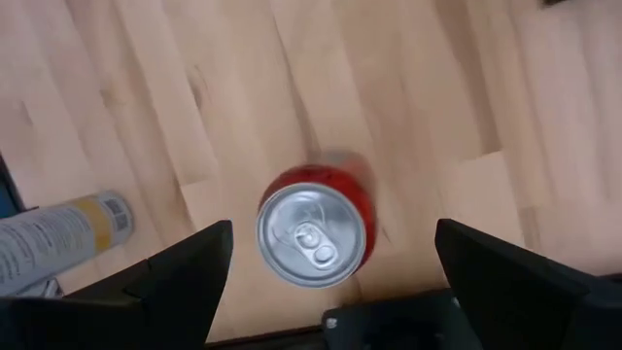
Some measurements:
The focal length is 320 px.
Input: Between the point at (343, 242) and the red can @ (313, 233), what's the distance, in cm?
Output: roughly 1.5cm
Input: How much distance separates the camera from the point at (161, 38), in cm?
Output: roughly 27.7cm
Input: Pick the farther one: the point at (501, 160) or the red can @ (313, 233).
Output: the point at (501, 160)
Input: Which is closest to the camera between the point at (486, 288) and the point at (384, 250)?
Output: the point at (486, 288)
Input: I'm wondering how far the point at (185, 200) is from the point at (161, 38). Use cm.
Output: roughly 14.9cm
Input: How far from the camera would you say the point at (343, 242) is, in cm?
Output: roughly 15.1cm
